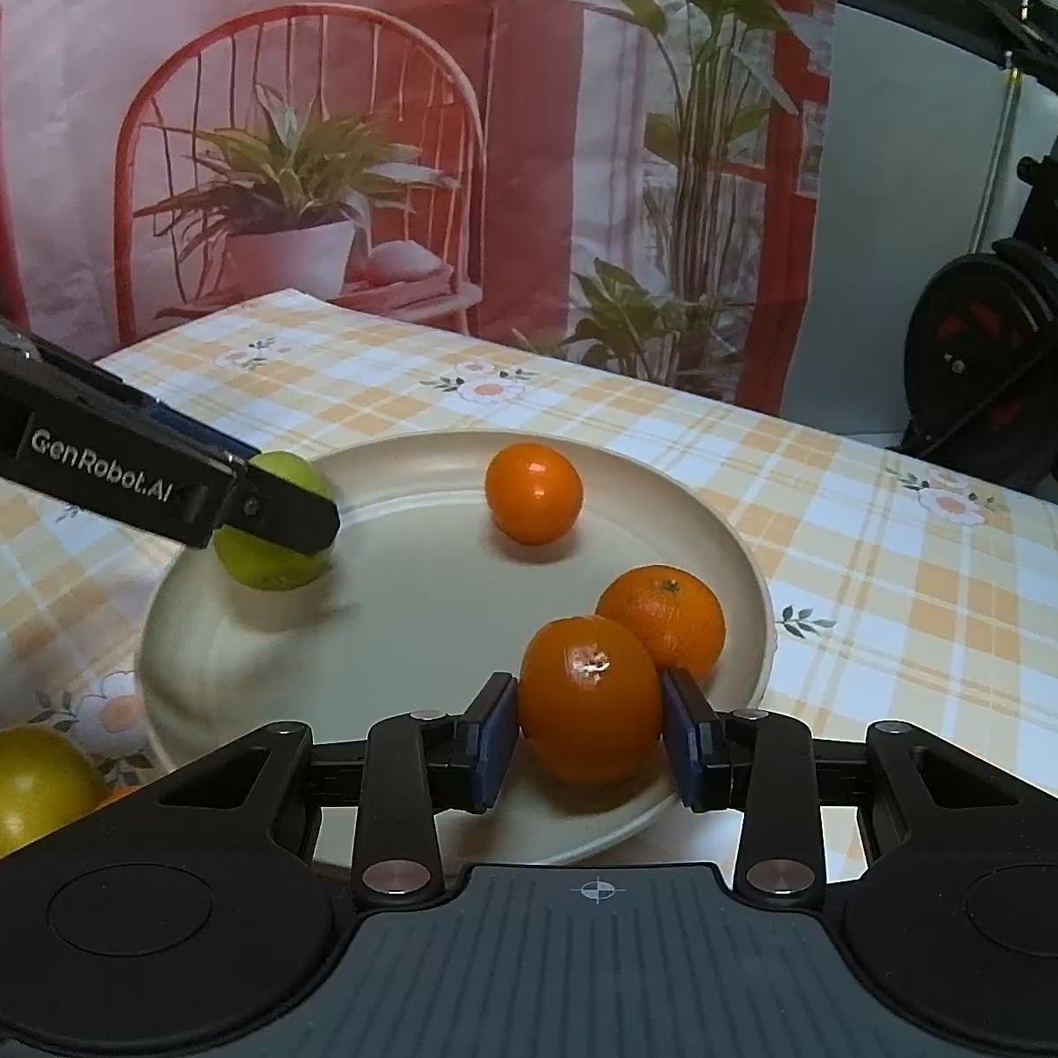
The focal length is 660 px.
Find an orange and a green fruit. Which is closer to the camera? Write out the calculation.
Orange: pixel (588, 680), depth ≈ 12.9 cm
Green fruit: pixel (253, 562), depth ≈ 18.7 cm
Comparison: 12.9 < 18.7
Answer: orange
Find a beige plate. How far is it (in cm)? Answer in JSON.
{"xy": [428, 602], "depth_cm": 21.6}
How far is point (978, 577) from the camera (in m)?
0.246
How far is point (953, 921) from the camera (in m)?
0.045
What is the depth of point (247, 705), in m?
0.173
